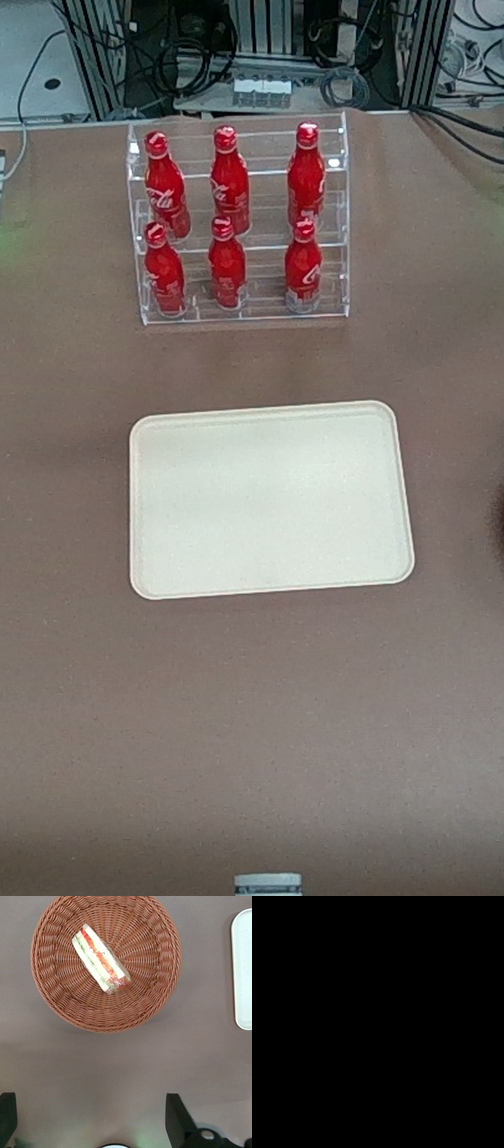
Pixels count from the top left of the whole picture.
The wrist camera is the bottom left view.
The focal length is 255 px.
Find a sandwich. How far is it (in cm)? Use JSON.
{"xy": [100, 959], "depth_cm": 45.1}
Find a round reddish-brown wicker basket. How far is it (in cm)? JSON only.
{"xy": [58, 992], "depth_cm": 53.9}
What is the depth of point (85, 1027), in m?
0.54
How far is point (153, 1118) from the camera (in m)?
0.68
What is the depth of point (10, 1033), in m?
0.60
